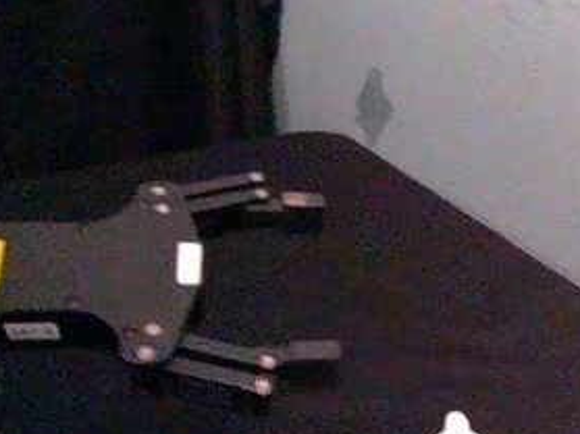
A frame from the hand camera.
the surface at column 562, row 314 camera distance = 50.5 cm
spatial distance the surface at column 55, row 138 to the surface at column 190, row 241 = 65.2 cm
nearer of the surface at column 190, row 241 and the surface at column 346, row 432 = The surface at column 190, row 241
the surface at column 55, row 138 depth (from camera) = 93.6 cm
farther object (the surface at column 229, row 40 | the surface at column 375, row 96) = The surface at column 229, row 40
the surface at column 562, row 314–the surface at column 206, row 223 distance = 26.7 cm
